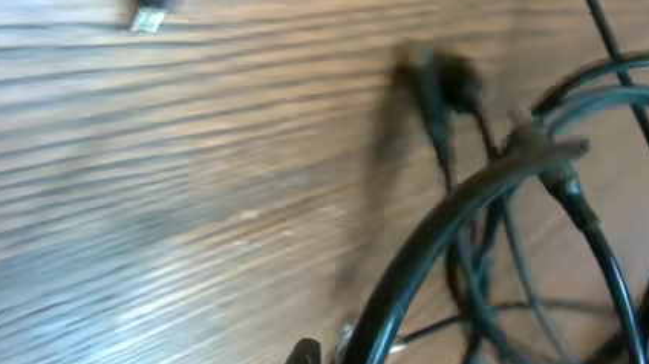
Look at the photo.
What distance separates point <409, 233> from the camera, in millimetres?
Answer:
About 227 mm.
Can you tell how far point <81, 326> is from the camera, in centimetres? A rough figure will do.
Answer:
About 14 cm.
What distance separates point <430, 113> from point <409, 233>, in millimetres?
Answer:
About 56 mm.
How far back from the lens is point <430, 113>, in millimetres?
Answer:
About 204 mm.
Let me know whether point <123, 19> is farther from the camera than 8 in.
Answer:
No.
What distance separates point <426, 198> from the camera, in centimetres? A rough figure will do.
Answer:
About 23 cm.
